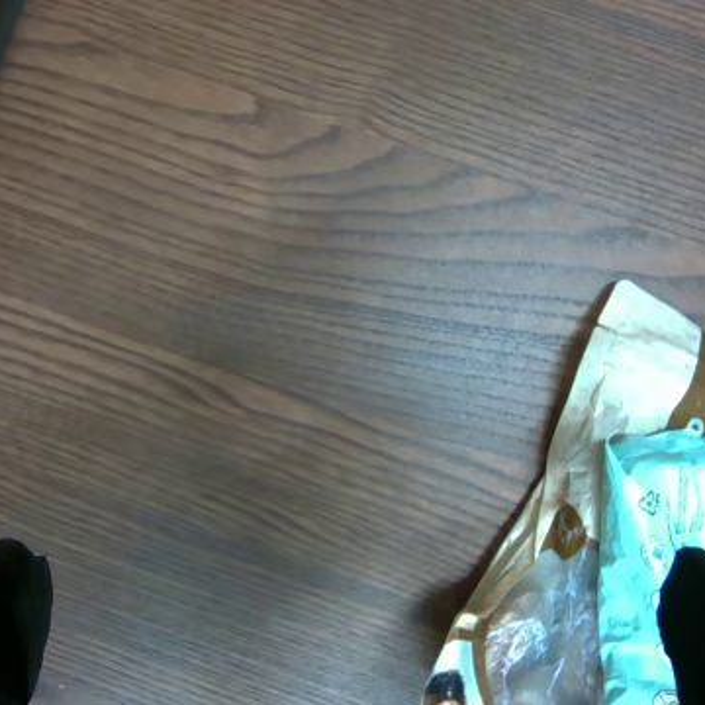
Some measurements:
Where does the crumpled snack packets at x=694, y=512 sit laterally compared with the fingertips? [cm] Number only. Count right as positive.
13.2
how much further does the gripper need to advance to be level with the crumpled snack packets at x=694, y=512
[cm] Number only.
11.7
